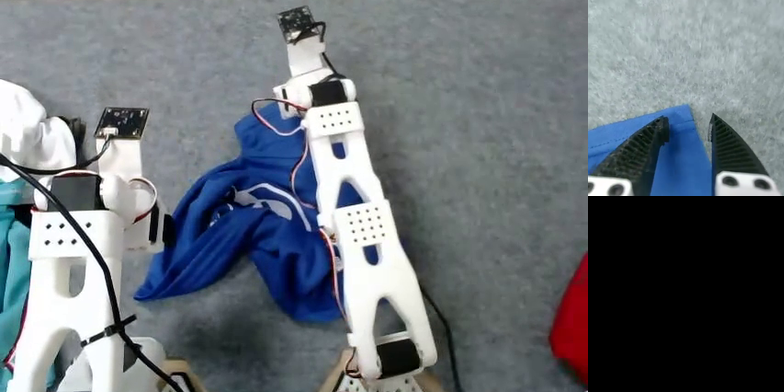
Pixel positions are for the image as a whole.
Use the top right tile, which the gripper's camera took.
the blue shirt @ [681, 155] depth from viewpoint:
0.125 metres
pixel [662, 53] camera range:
0.137 metres
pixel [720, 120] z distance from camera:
0.120 metres
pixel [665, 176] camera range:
0.123 metres
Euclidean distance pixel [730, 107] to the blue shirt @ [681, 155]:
0.048 metres
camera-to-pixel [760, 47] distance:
0.139 metres
